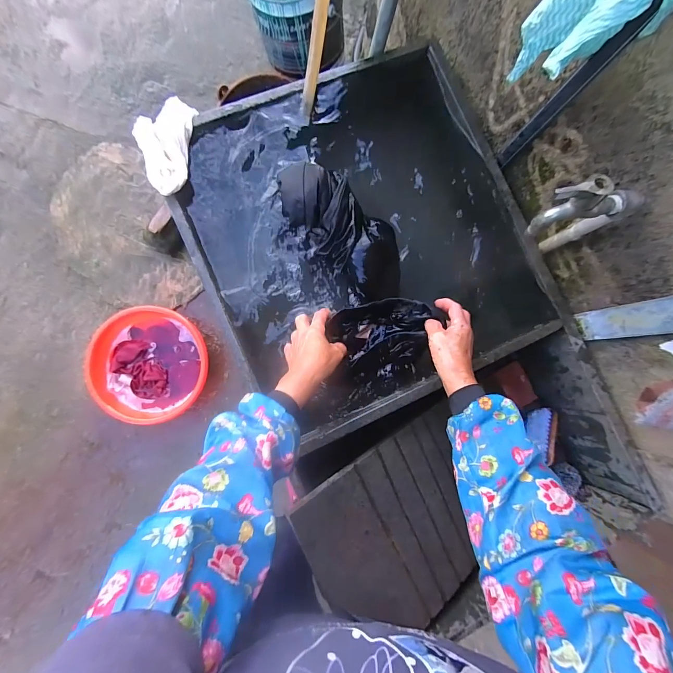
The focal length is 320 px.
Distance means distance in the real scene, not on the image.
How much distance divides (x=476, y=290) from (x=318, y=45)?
1.474 feet

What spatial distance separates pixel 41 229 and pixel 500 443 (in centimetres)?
147.6

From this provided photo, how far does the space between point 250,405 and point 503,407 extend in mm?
301

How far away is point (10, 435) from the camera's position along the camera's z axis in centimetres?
108.2

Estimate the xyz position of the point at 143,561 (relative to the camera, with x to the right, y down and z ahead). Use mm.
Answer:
(-132, 154, 222)

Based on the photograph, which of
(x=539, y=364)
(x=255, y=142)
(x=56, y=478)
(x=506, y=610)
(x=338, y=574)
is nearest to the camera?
(x=506, y=610)

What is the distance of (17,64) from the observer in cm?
108.1

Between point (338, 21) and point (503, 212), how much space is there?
82.3 centimetres

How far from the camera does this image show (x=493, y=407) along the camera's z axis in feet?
1.270

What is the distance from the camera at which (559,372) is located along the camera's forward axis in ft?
2.001

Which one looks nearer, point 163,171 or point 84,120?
point 163,171

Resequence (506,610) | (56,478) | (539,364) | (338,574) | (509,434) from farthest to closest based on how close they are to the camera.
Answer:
1. (56,478)
2. (539,364)
3. (338,574)
4. (509,434)
5. (506,610)

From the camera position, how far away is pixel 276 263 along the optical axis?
0.532m

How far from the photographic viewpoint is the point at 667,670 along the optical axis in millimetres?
200

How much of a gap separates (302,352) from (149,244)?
0.917m

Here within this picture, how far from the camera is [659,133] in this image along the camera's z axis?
14.29 inches

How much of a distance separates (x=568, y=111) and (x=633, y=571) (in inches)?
50.81

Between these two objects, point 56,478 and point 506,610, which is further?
point 56,478

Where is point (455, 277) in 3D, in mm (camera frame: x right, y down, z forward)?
(207, -102, 566)

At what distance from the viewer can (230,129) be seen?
0.530 m

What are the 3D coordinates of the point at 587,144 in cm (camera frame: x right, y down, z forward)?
(34.1, -26.1, 43.9)

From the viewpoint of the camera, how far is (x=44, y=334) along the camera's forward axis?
3.571 ft

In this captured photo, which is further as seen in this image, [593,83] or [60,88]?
[60,88]
